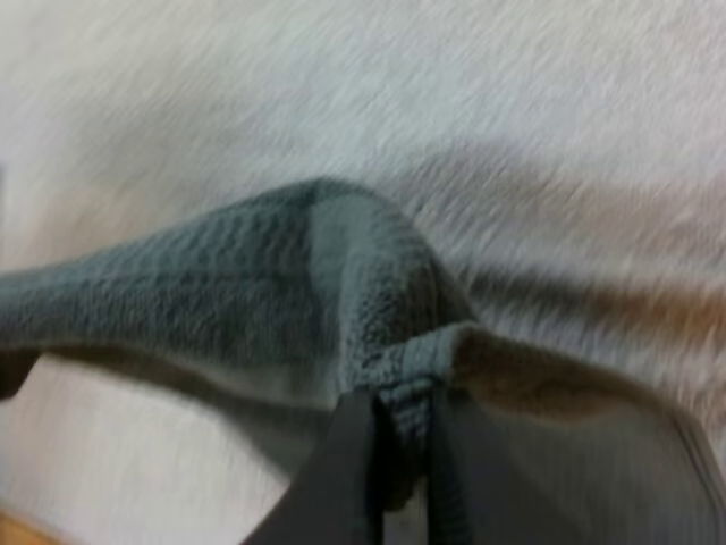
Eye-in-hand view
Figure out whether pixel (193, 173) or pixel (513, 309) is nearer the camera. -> That would be pixel (513, 309).
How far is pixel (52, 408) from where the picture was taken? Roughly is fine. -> Approximately 21 in.
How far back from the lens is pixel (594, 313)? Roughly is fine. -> Maybe 12 in.
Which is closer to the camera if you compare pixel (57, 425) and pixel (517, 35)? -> Pixel (517, 35).
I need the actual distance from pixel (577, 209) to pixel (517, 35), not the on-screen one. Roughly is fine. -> Just about 3 in.
